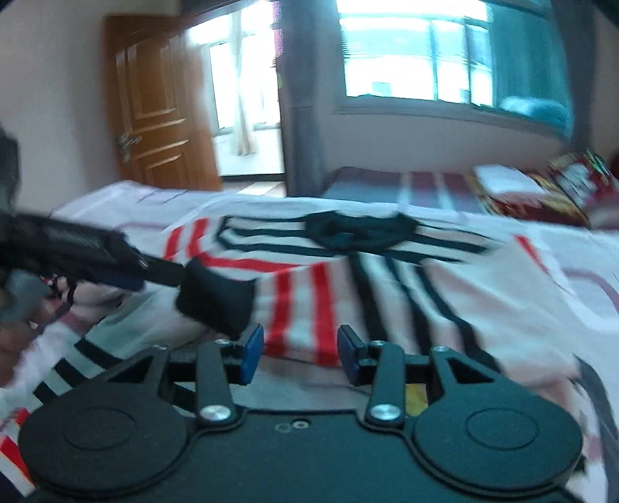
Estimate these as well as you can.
> The spot at (348, 156) vs the spot at (406, 218): is the first one nearer the camera? True or false?
false
> Depth estimate for the spot at (506, 184), please. Report lengths in feet.
3.2 feet
> How far back from the lens is the spot at (75, 178), in feet?
4.1 feet
